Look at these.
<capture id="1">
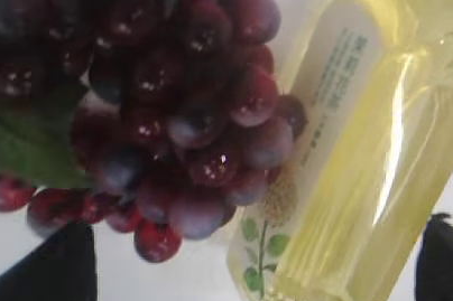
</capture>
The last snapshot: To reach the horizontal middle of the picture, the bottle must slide left.
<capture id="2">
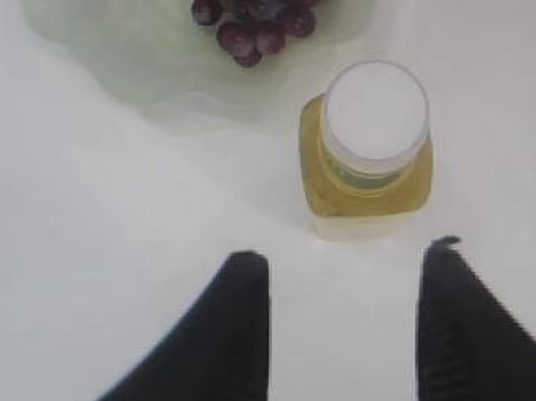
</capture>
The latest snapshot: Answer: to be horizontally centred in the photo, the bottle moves left.
